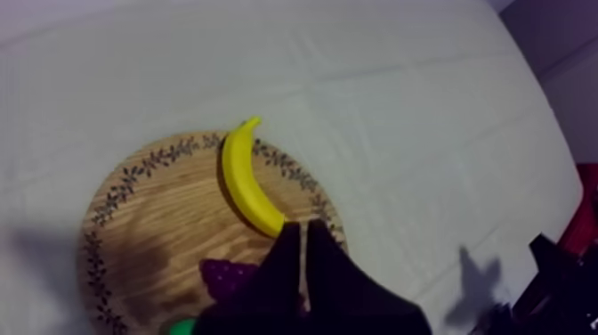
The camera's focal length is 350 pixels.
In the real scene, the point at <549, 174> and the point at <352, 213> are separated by 57.4 centimetres, point to point.
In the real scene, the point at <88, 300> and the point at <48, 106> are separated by 25.3 centimetres, point to point.
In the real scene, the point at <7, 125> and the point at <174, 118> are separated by 24.2 centimetres, point to point.
